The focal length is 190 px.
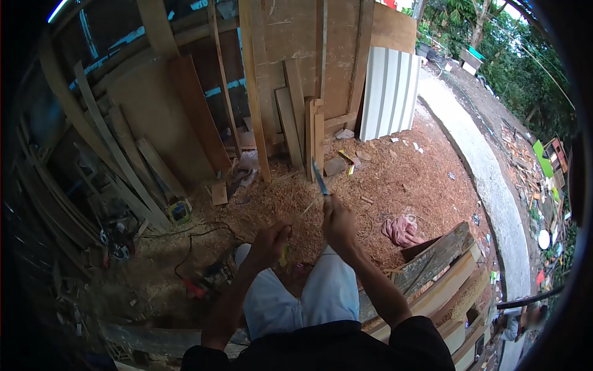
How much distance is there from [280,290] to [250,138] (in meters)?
1.202

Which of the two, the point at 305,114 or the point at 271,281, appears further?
the point at 305,114

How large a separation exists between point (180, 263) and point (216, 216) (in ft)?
1.307

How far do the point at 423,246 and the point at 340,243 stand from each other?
0.768 meters

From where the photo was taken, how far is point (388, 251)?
3.548 feet

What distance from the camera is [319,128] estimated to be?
3.756 ft

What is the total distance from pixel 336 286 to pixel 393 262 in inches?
30.47

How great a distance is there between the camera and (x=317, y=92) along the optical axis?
3.681 feet

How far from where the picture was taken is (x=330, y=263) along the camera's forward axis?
58.6cm

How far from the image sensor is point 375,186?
132.4 centimetres

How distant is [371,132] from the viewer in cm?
153.8

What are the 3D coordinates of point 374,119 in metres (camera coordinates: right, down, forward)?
(0.682, -0.503, 1.462)

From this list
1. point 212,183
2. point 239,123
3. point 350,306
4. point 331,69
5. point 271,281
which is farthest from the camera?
point 239,123

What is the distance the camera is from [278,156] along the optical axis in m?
1.400

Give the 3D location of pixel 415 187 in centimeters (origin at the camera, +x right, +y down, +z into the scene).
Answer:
(101.4, 7.1, 134.9)

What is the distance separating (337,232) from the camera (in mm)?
343

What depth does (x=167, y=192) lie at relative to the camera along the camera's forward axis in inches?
43.34

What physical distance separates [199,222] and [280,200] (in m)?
0.550

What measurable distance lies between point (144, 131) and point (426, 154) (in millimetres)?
2319

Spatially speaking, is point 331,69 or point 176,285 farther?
point 331,69

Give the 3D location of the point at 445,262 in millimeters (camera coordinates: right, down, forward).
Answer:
(668, 367, 574)

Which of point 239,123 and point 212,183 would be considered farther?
point 239,123

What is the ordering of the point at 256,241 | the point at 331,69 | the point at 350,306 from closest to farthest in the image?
1. the point at 256,241
2. the point at 350,306
3. the point at 331,69
